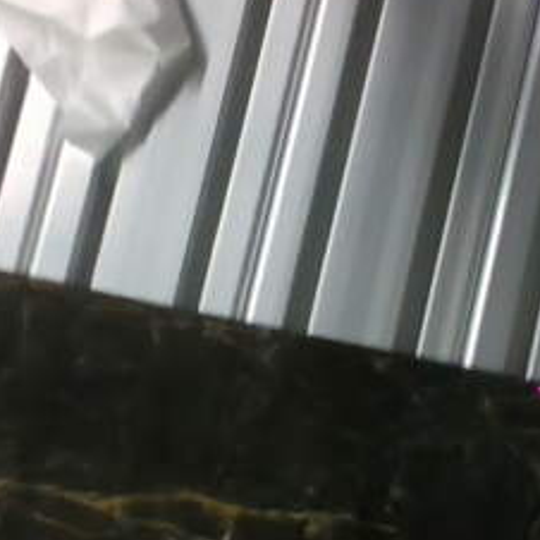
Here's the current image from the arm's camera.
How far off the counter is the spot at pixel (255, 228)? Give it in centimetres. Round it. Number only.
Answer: 0
